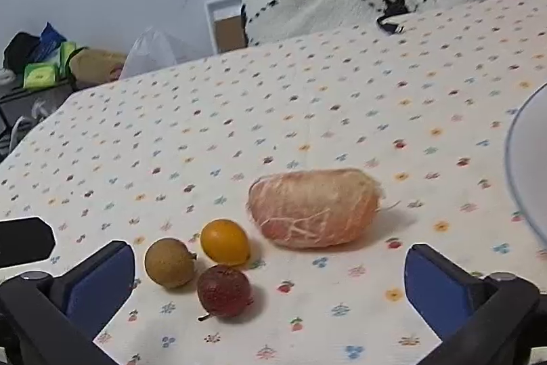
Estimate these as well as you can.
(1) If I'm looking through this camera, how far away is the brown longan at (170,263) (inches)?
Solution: About 10 inches.
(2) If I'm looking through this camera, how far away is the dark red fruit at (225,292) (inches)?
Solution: About 9 inches.
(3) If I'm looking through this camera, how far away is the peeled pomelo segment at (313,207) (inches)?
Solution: About 10 inches.
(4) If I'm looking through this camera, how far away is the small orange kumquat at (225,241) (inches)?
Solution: About 10 inches.
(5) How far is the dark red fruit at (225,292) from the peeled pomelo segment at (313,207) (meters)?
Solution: Just about 0.06 meters.
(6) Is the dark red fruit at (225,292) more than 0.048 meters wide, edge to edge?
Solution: No
